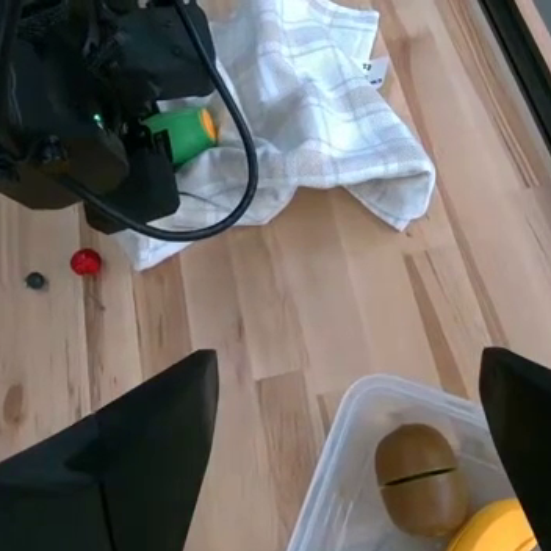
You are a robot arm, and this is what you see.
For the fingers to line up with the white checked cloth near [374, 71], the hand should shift 51 mm right.
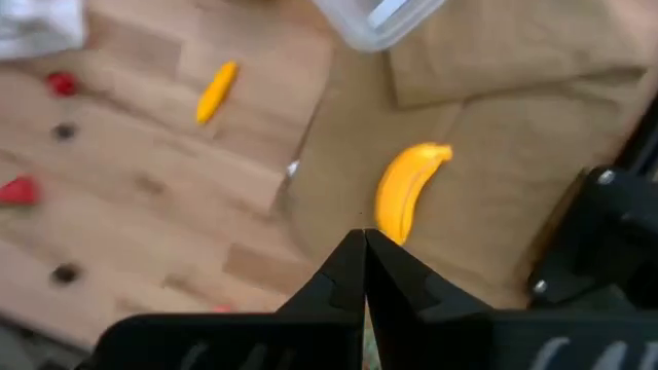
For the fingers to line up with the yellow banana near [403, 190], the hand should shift 49 mm right.
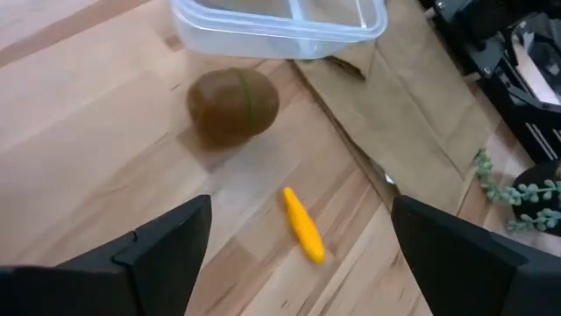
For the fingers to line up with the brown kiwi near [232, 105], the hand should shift 43 mm left.
